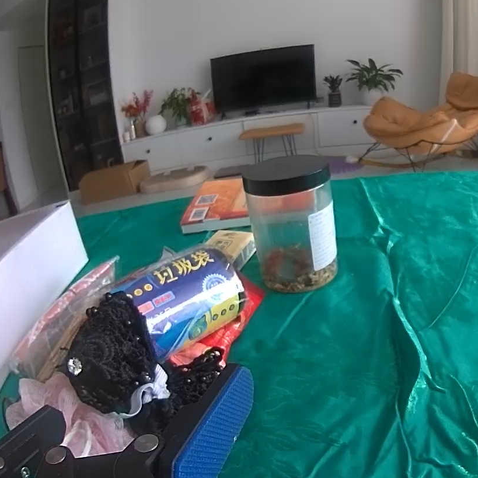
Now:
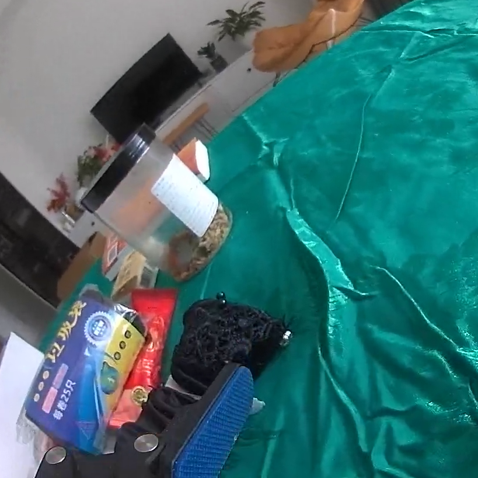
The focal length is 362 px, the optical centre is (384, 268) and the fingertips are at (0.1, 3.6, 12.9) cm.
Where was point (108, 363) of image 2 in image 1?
[206, 318]
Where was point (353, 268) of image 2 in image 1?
[433, 367]
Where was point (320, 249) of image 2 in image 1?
[416, 342]
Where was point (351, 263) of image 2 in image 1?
[432, 363]
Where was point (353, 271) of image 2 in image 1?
[433, 368]
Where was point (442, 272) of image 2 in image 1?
out of view
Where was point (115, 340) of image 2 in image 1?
[222, 305]
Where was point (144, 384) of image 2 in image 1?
[219, 348]
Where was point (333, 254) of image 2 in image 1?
[422, 350]
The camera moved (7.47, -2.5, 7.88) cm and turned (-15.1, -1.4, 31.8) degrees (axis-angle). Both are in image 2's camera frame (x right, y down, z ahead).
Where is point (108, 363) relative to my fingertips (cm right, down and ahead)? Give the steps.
Same point in image 1: (206, 318)
Lens distortion: too large to triangulate
Estimated depth ≈ 17.9 cm
Right of the camera ≈ -18.0 cm
Down from the camera ≈ 6.2 cm
Offset = (right, down, depth) − fingertips = (-18.0, 6.2, 17.9) − (0.1, 3.6, 12.9) = (-18.1, 2.6, 5.0) cm
Between the fingers? no
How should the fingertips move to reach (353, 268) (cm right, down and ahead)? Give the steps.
Same point in image 1: (433, 367)
Lens distortion: small
Without the rotation = (433, 367) rotated by (15.1, 1.4, -31.8) degrees = (459, 232)
Shift in x = 459 − 353 = 106 px
Pixels from centre = 459 − 384 = 75 px
Depth = (focal length × move right − pixels from centre × move ahead) ÷ shift = (362 × 7.47 − 75 × 7.88) ÷ 106 = (2704.14 − 591) ÷ 106 = 2113.14 ÷ 106 = 19.9 cm
Right of the camera = (x − centre x) × depth ÷ focal length = (353 − 384) × 19.9 ÷ 362 = -1.7 cm
Down from the camera = (y − centre y) × depth ÷ focal length = (268 − 268) × 19.9 ÷ 362 = 0.0 cm
Offset = (right, down, depth) − fingertips = (-1.7, 0.0, 19.9) − (0.1, 3.6, 12.9) = (-1.8, -3.6, 7.0) cm
Between the fingers? no
